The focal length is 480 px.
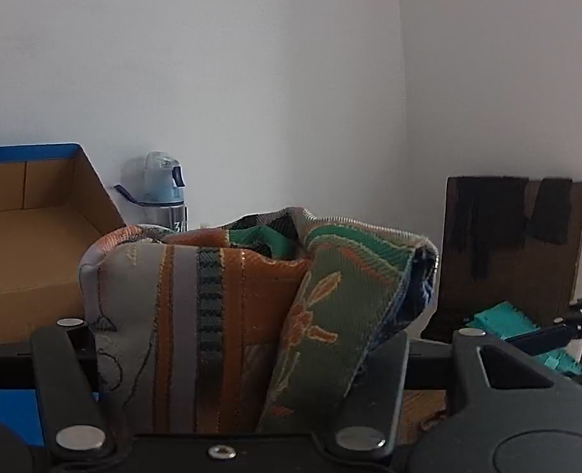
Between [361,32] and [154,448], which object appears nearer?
[154,448]

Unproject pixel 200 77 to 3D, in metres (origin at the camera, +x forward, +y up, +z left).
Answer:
(0.820, 0.287, 0.160)

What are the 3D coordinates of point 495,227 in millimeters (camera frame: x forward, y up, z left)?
(1206, 13, -554)

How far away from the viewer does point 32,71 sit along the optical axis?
0.605 m

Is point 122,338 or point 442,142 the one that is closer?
point 122,338

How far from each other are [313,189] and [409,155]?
453 mm

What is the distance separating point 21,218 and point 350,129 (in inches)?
31.64

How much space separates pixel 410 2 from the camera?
129.4 cm

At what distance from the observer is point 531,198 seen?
114.7 centimetres

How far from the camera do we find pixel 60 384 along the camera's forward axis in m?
0.074

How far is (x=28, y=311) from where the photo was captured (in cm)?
45.4

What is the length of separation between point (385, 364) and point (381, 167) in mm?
1210

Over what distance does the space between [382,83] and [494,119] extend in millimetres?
339

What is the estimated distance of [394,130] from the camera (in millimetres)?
1303

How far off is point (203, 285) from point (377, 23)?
1313 mm

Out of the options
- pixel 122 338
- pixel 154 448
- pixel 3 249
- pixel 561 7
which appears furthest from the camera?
pixel 561 7

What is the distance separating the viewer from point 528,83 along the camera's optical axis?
116.7cm

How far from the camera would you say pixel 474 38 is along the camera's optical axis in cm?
121.8

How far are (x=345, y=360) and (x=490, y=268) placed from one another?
1260 millimetres

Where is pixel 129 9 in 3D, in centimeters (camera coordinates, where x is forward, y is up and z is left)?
(70.2, 38.0, 26.4)

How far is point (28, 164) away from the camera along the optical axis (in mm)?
588

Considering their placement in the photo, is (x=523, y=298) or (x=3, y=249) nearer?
(x=3, y=249)

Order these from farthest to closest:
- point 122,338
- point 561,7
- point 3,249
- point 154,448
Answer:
point 561,7
point 3,249
point 122,338
point 154,448
